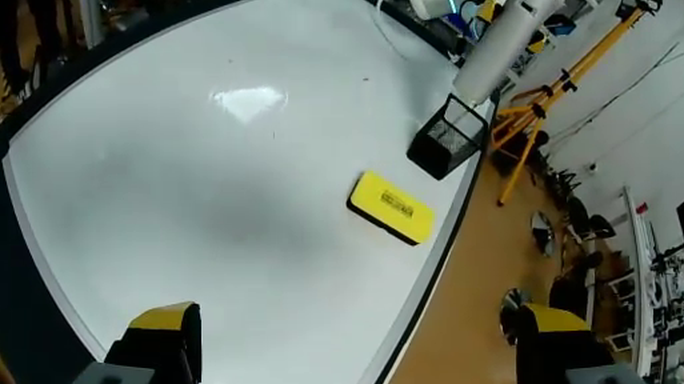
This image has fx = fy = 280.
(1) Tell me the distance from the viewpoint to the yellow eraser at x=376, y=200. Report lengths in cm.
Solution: 33.5 cm
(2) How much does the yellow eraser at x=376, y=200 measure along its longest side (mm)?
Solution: 111 mm
